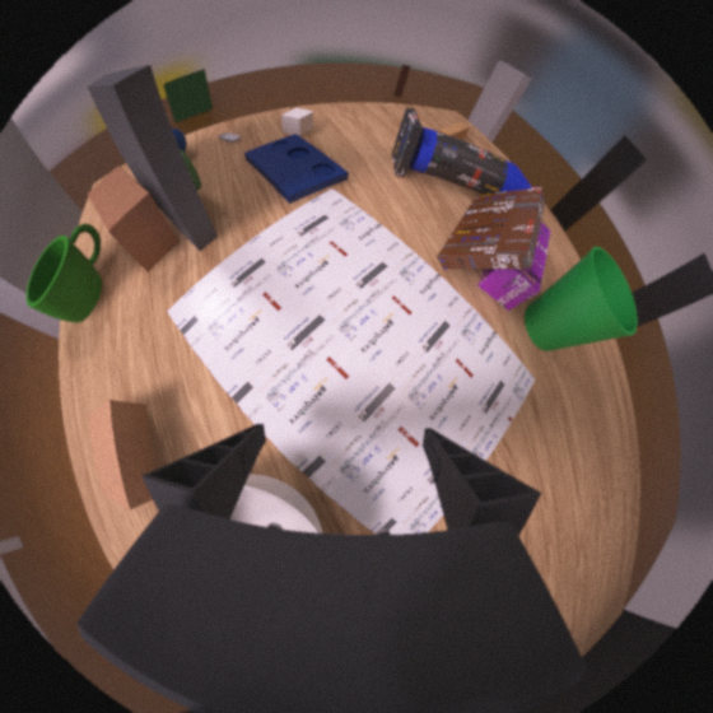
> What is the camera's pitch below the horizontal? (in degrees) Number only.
75
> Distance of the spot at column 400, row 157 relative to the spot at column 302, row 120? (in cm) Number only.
14.9
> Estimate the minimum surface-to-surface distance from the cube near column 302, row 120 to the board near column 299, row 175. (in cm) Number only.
1.1
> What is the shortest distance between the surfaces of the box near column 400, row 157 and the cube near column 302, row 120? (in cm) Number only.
12.4
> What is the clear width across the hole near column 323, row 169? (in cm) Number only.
2.5
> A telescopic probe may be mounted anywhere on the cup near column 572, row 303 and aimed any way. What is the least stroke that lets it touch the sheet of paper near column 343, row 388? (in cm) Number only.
3.2
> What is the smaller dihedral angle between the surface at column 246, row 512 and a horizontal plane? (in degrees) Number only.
0
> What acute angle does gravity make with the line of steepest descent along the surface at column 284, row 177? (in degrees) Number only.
90
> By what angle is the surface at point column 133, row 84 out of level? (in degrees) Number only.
89
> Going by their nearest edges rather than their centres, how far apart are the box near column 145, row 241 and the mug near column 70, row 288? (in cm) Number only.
1.6
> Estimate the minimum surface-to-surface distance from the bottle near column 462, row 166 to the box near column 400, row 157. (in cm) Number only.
0.8
